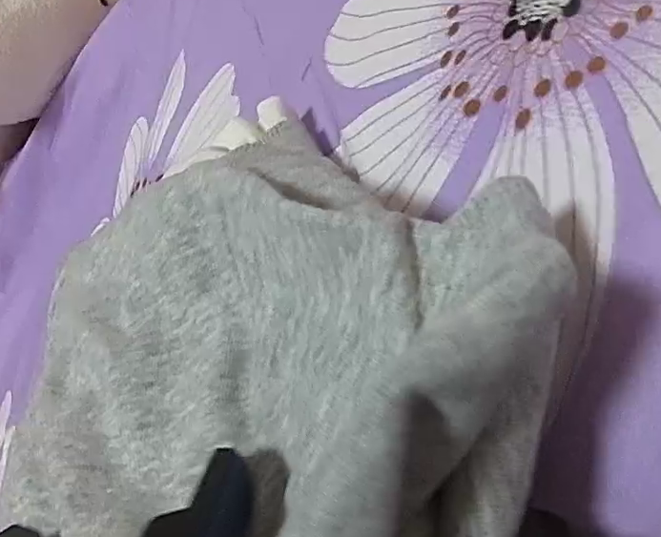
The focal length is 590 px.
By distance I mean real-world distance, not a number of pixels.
| the point at (15,177) ↔ the point at (403,126) distance | 48.8cm |
| the point at (623,532) ↔ the point at (596,40) distance | 12.3cm |
| the point at (314,250) ↔ the point at (134,491) distance | 7.8cm |
| which farther the point at (596,40) vs the point at (15,177) | The point at (15,177) |
| viewer distance to the point at (625,312) | 10.5cm |
